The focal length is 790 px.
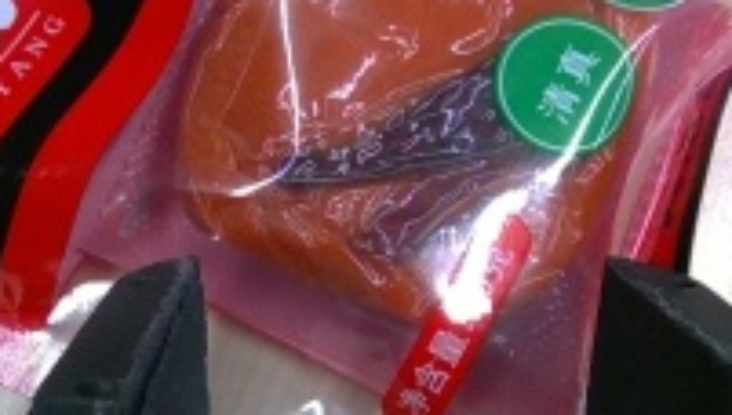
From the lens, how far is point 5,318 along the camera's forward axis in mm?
106

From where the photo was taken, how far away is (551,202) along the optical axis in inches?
3.85

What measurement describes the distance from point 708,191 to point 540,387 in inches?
2.17

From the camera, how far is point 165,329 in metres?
0.077

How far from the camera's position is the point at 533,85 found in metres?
0.101

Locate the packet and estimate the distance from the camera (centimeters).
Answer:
(362, 121), 10.0 centimeters

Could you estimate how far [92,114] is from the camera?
0.104 meters

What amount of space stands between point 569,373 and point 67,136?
0.070m

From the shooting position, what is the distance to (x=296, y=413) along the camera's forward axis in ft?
0.361

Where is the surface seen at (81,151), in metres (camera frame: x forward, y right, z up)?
(0.102, -0.037, 0.007)

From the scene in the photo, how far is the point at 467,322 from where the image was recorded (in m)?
0.094

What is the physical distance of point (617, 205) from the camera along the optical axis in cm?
10.1

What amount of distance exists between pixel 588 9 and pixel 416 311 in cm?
4.5

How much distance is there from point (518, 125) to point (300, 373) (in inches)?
1.80

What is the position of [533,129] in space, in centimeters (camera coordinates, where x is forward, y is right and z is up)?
(9.9, 2.0, 0.9)
